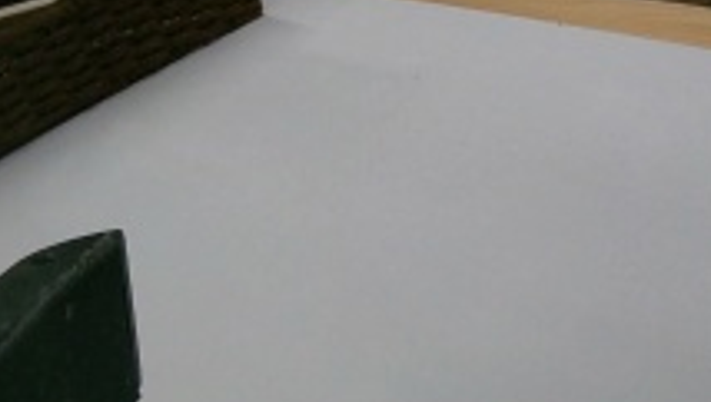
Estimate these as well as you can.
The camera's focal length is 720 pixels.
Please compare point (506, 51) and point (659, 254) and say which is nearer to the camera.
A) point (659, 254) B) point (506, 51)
A) point (659, 254)
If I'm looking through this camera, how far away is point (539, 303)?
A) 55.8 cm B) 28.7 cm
B) 28.7 cm
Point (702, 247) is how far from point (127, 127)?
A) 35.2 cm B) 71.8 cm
A) 35.2 cm
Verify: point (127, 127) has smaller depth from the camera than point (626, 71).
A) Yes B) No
B) No
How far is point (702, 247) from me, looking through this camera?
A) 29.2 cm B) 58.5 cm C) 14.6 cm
A) 29.2 cm
